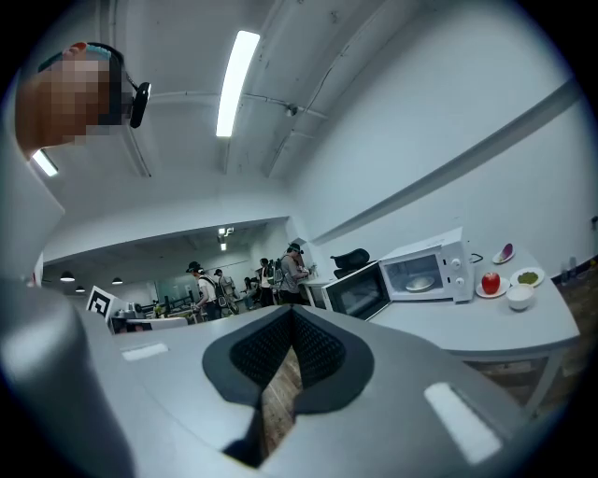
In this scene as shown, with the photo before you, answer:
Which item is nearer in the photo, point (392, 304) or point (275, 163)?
point (392, 304)

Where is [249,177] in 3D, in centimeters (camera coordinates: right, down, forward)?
(-100.4, -123.2, 278.6)

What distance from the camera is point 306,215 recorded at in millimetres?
2800

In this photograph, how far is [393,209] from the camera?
4.890ft

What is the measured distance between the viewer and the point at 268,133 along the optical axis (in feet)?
6.935

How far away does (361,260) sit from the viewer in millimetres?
1093

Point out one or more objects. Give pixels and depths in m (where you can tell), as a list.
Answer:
- plate [418,282]: 0.567 m
- microwave [452,258]
- apple [491,282]

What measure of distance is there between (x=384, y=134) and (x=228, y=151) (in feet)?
7.563

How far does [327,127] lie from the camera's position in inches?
72.88

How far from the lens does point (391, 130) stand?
1.144 meters

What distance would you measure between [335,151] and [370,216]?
1067mm

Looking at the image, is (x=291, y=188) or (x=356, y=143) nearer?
(x=356, y=143)

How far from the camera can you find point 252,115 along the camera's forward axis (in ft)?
5.447

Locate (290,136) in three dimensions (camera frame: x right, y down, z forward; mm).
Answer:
(-114, -1585, 1981)

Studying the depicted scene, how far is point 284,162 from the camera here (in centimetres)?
270.2

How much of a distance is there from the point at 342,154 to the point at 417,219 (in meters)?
1.292

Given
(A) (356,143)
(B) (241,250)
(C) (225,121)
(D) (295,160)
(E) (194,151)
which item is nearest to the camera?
(C) (225,121)

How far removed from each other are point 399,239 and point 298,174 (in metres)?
2.153
